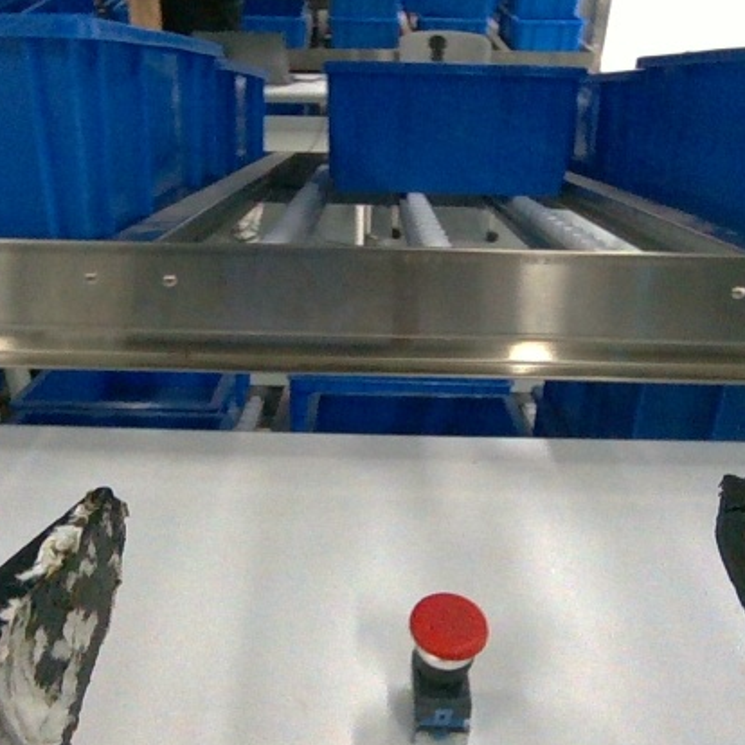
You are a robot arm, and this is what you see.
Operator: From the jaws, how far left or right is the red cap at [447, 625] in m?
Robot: 0.032 to the right
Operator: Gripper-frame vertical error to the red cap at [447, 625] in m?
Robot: 0.225 down
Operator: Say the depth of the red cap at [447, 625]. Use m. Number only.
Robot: 0.351
